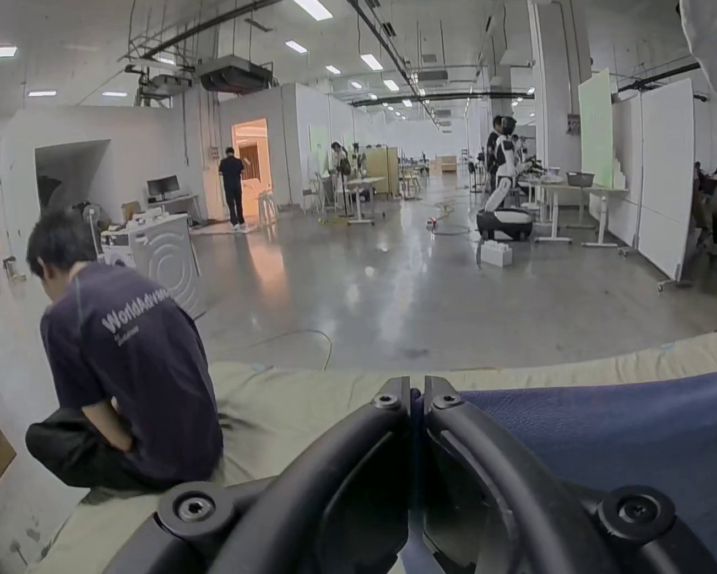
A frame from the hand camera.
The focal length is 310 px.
Can you tell me which is farther away, point 502,17 or point 203,134? -> Point 203,134.
Please tell me the depth of point 508,331 as seen from the camera. Roughly is fine. -> 1.9m.
From the camera's point of view, which is nearer: point 159,165 or point 185,418? -> Point 185,418.
